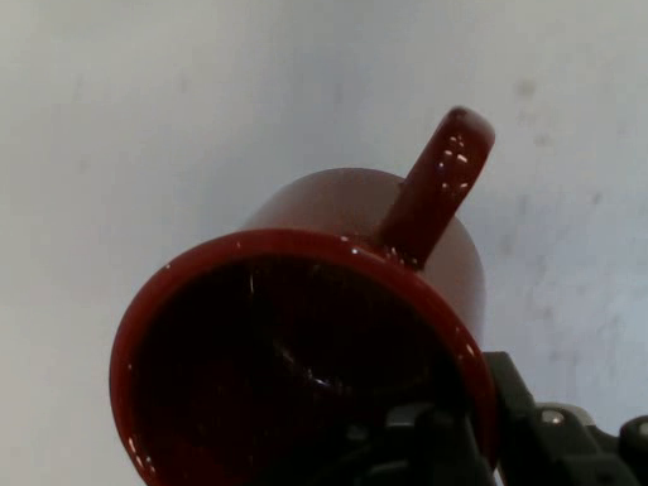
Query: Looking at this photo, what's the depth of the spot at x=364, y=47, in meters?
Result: 0.375m.
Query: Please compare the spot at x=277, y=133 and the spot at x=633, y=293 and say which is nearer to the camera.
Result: The spot at x=633, y=293.
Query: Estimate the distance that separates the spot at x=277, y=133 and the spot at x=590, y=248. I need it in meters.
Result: 0.156m.
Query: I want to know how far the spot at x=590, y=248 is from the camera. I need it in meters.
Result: 0.329m.
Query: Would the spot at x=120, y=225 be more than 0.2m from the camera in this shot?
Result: Yep.
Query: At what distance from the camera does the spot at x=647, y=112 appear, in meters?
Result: 0.328m.
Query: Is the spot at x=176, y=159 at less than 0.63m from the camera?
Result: Yep.
